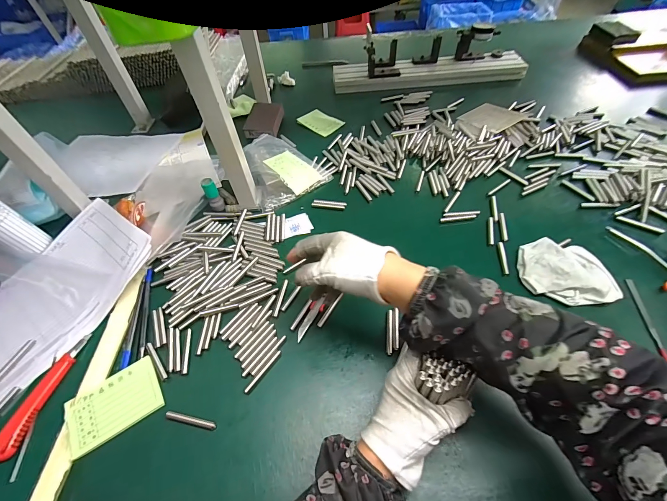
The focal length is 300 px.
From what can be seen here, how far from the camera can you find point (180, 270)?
45.5 cm

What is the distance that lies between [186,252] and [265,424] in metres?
0.285

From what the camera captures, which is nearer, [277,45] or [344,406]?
[344,406]

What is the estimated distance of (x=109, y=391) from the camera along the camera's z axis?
35.6 centimetres

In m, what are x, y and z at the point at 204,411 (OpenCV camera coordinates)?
(-0.145, 0.181, 0.337)

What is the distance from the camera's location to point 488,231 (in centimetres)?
47.2

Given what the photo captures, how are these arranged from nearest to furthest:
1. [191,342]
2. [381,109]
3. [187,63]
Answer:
1. [187,63]
2. [191,342]
3. [381,109]

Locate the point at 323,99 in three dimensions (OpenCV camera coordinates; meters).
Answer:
(-0.026, -0.389, 0.774)

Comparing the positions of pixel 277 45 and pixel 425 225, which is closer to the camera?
pixel 425 225

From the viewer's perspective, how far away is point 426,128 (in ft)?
2.113

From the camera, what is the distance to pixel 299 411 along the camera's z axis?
1.101 ft

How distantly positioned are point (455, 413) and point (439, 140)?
20.29 inches

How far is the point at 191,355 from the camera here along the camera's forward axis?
1.241 ft

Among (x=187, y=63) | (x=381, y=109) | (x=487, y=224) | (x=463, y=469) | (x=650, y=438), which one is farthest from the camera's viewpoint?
(x=381, y=109)

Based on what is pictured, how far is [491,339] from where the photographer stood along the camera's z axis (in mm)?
229

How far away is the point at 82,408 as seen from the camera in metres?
0.345

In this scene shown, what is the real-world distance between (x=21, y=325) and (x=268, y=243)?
359mm

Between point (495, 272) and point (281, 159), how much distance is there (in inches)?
16.25

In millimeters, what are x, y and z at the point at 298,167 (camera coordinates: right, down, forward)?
(-66, -157, 567)

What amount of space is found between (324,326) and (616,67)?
1.061 meters

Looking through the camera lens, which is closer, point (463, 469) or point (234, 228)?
point (463, 469)

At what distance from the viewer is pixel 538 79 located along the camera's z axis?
77.8 centimetres

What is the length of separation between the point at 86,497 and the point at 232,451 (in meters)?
0.144
